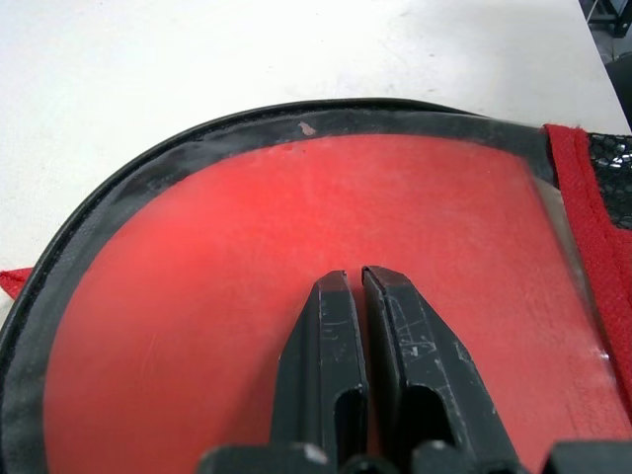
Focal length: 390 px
point (18, 226) distance from viewpoint (centimeters)	14
more distant: point (118, 124) or point (583, 363)	point (118, 124)
point (69, 333) depth from viewpoint (centimeters)	10
point (515, 188) camera distance (centimeters)	12
point (400, 37) z-depth (centimeters)	20
point (605, 432) camera distance (centimeters)	8
